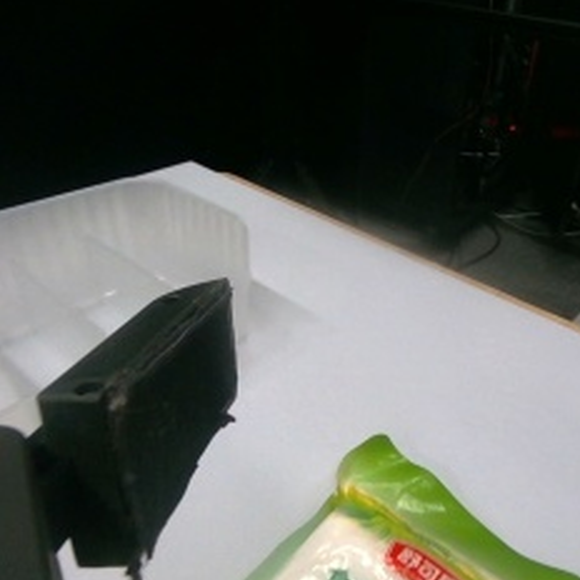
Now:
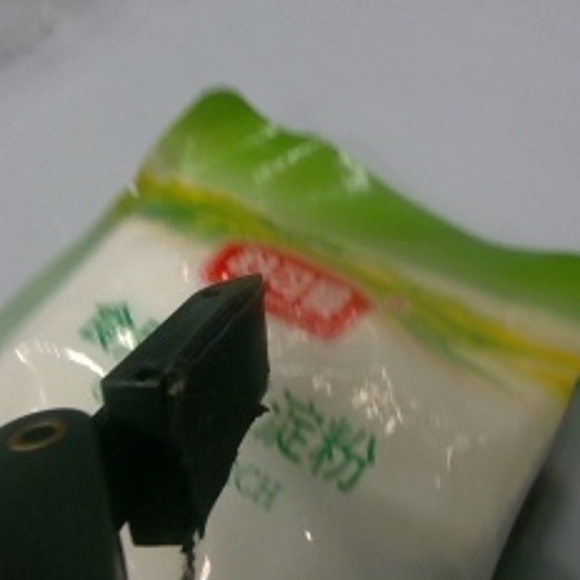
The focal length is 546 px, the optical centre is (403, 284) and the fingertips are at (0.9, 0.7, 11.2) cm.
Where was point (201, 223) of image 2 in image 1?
[377, 526]
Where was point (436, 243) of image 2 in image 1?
[494, 553]
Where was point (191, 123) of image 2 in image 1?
[361, 451]
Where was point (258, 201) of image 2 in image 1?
[401, 511]
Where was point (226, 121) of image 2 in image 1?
[379, 451]
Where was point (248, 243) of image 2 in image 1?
[404, 544]
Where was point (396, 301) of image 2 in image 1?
out of view
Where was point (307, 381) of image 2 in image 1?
out of view
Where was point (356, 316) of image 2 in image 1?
out of view
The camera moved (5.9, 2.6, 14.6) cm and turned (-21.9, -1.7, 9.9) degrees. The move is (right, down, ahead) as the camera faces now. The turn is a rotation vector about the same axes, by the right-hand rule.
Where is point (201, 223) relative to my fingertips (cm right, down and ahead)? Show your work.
In image 1: (377, 526)
Lens distortion: small
Without the rotation = (377, 526) rotated by (21.9, 1.7, -9.9) degrees = (416, 303)
Disparity in x = 416 − 201 = 215 px
Pixels from centre = 416 − 403 = 13 px
Depth = (focal length × move right − pixels from centre × move ahead) ÷ disparity = (546 × 5.9 − 13 × 14.6) ÷ 215 = (3221.4 − 189.8) ÷ 215 = 3031.6 ÷ 215 = 14.1 cm
Right of the camera = (x − centre x) × depth ÷ focal length = (201 − 403) × 14.1 ÷ 546 = -5.2 cm
Down from the camera = (y − centre y) × depth ÷ focal length = (223 − 284) × 14.1 ÷ 546 = -1.6 cm
Offset = (right, down, depth) − fingertips = (-5.2, -1.6, 14.1) − (0.9, 0.7, 11.2) = (-6.1, -2.3, 2.9) cm
Between the fingers? no
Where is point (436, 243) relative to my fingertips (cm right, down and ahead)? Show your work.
In image 1: (494, 553)
Lens distortion: small
Without the rotation = (494, 553) rotated by (21.9, 1.7, -9.9) degrees = (525, 309)
Disparity in x = 525 − 436 = 89 px
Pixels from centre = 525 − 403 = 122 px
Depth = (focal length × move right − pixels from centre × move ahead) ÷ disparity = (546 × 5.9 − 122 × 14.6) ÷ 89 = (3221.4 − 1781.2) ÷ 89 = 1440.2 ÷ 89 = 16.2 cm
Right of the camera = (x − centre x) × depth ÷ focal length = (436 − 403) × 16.2 ÷ 546 = 1.0 cm
Down from the camera = (y − centre y) × depth ÷ focal length = (243 − 284) × 16.2 ÷ 546 = -1.2 cm
Offset = (right, down, depth) − fingertips = (1.0, -1.2, 16.2) − (0.9, 0.7, 11.2) = (0.1, -1.9, 5.0) cm
Between the fingers? no
